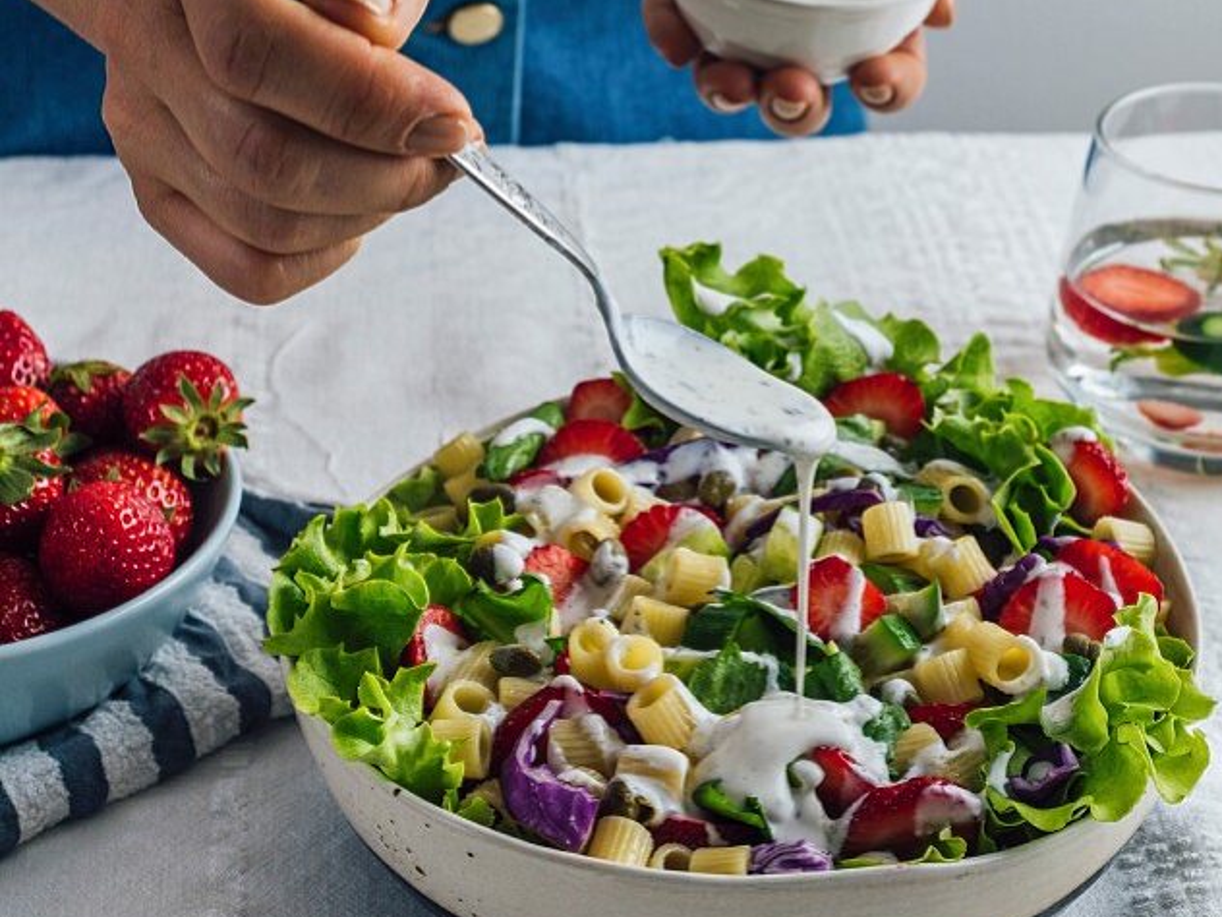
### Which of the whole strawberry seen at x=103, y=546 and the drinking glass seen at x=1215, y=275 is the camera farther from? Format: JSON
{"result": "drinking glass"}

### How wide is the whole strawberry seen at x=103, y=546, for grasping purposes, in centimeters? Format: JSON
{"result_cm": 3.4}

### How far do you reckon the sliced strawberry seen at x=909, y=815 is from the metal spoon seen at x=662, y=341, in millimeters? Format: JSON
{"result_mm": 182}

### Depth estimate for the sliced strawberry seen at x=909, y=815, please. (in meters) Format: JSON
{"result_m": 0.835}

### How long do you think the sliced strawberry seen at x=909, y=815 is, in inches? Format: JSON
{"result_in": 1.3}

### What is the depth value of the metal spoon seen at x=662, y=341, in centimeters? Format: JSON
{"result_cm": 97.5}

